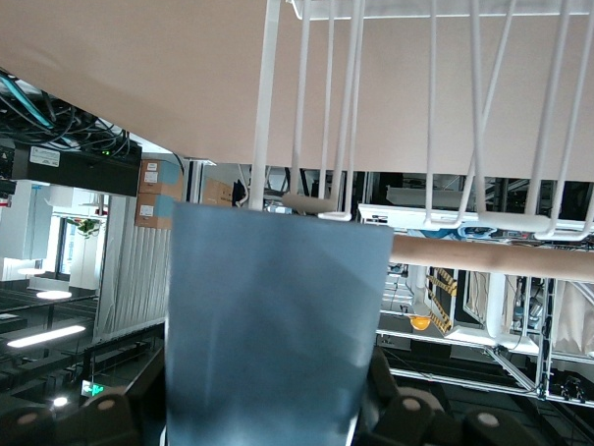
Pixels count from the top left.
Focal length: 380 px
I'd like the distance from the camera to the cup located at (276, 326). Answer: That's 4.4 inches.
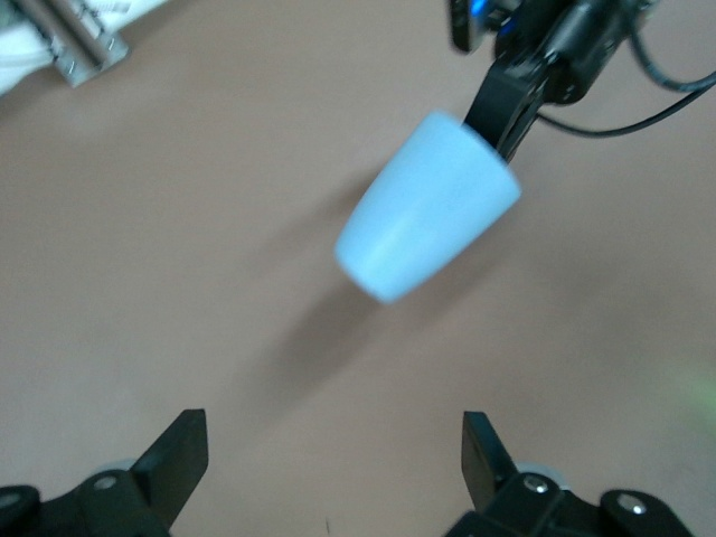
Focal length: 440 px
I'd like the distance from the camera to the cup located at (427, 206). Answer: That's 11.0 inches.
